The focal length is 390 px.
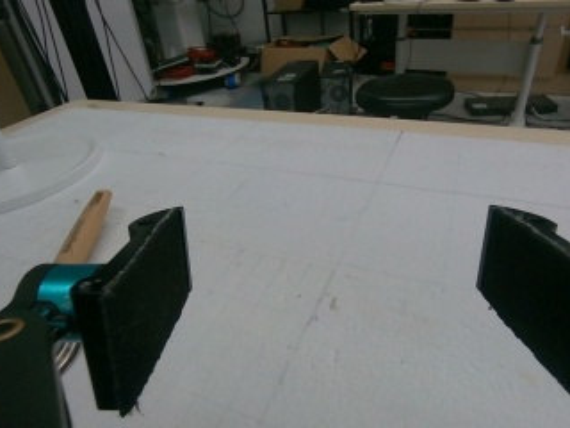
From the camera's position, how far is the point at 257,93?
2970 millimetres

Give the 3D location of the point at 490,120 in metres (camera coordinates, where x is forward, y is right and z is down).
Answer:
(2.020, 1.093, -0.497)

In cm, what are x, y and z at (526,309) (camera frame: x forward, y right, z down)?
(7.9, 5.0, 2.0)

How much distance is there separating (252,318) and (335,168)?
211 millimetres

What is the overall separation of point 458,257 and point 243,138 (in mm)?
320

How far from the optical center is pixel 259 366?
22.7cm

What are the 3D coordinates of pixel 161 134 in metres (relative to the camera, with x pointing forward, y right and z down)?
(0.552, -0.175, -0.112)

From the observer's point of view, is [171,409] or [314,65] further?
[314,65]

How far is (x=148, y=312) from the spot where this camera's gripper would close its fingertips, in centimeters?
5.4

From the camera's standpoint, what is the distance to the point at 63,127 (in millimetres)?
624

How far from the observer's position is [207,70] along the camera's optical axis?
121.29 inches

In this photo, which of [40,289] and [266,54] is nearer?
[40,289]

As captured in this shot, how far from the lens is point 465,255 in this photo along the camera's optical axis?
0.935ft

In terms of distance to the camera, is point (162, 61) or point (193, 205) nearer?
point (193, 205)

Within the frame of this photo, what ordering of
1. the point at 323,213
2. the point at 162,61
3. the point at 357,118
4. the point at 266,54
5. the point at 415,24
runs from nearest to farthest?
the point at 323,213, the point at 357,118, the point at 415,24, the point at 266,54, the point at 162,61

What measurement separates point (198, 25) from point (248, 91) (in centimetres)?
83.8

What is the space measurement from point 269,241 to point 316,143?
19.2 cm

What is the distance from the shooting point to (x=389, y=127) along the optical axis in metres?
0.49

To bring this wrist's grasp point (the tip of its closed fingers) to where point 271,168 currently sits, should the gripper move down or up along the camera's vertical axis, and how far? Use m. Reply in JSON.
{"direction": "up", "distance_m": 0.057}

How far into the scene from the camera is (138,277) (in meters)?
0.07

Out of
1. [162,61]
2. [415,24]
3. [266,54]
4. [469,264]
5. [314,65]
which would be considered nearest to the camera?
[469,264]

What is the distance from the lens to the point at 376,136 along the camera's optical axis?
0.47 meters

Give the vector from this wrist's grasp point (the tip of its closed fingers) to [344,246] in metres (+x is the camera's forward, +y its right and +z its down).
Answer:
(0.196, 0.036, 0.020)

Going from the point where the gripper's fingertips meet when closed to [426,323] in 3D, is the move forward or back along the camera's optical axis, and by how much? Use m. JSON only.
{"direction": "forward", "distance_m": 0.127}

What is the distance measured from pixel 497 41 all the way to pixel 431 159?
67.25 inches

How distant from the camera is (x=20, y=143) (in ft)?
1.78

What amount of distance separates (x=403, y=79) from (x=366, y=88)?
0.15 metres
